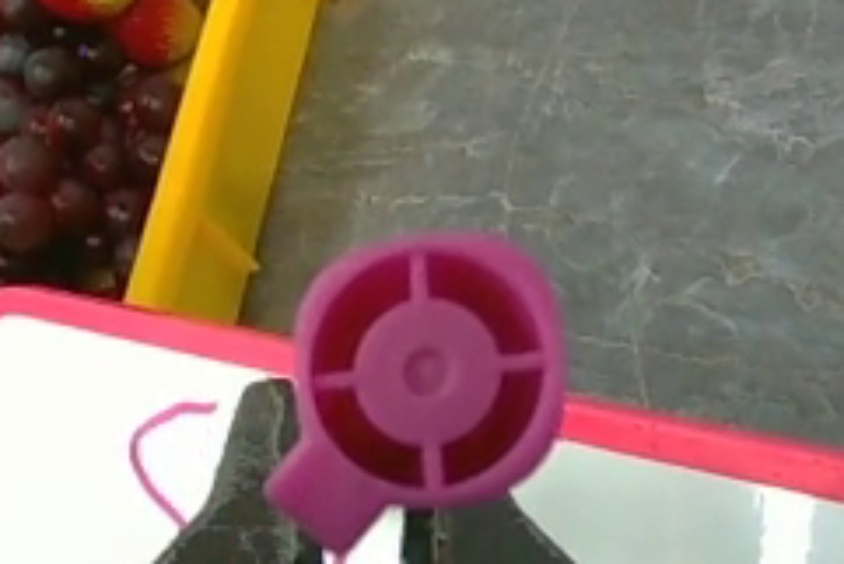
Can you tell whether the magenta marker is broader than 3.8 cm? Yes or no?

no

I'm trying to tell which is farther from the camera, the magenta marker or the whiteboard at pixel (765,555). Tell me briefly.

The whiteboard sits farther back.

